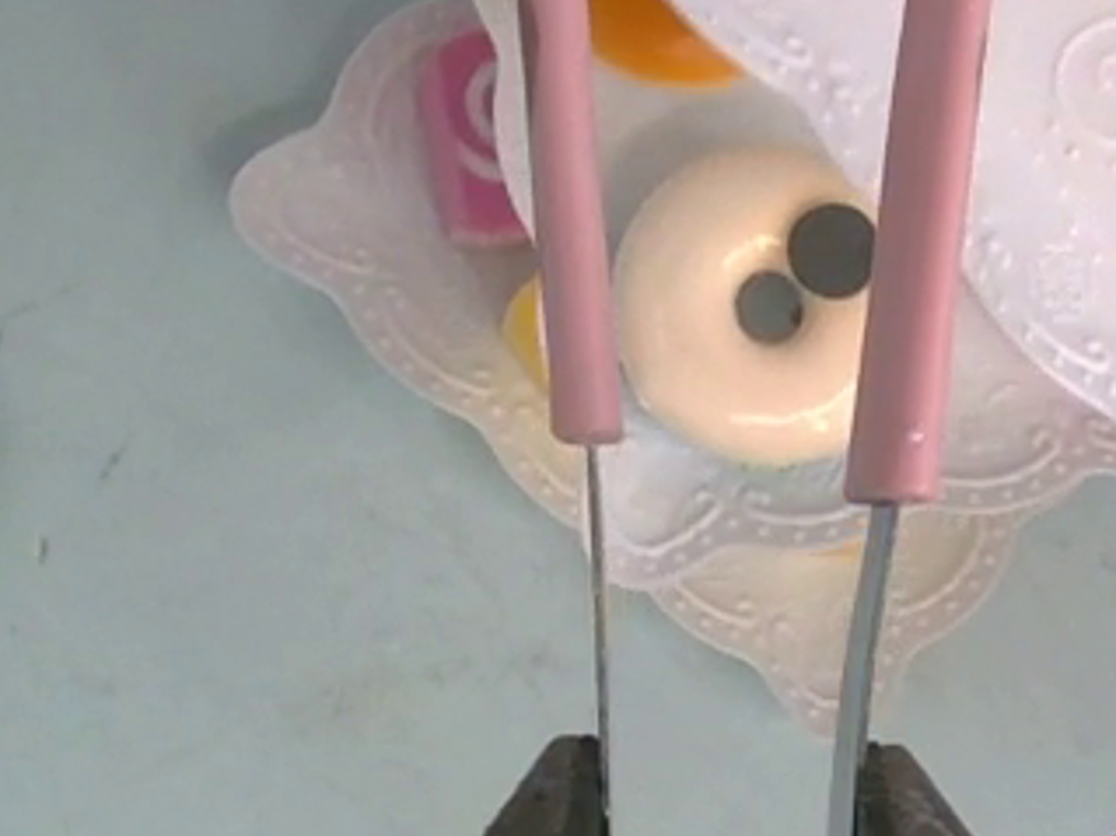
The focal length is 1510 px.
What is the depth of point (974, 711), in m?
0.495
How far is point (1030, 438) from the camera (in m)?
0.345
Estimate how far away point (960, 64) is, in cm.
14.1
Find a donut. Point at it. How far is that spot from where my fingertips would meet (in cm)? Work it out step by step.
Where the fingertips would meet: at (745, 767), depth ~ 14.9 cm
Donut: at (743, 260), depth ~ 32.1 cm
Ahead = object depth - fingertip depth = 32.1 - 14.9 = 17.2 cm
Right of the fingertips ~ -0.3 cm
Down from the fingertips ~ -8.8 cm
Straight-line distance = sqrt(ahead**2 + right**2 + down**2) = sqrt(17.2**2 + (-0.3)**2 + (-8.8)**2) = 19.3 cm
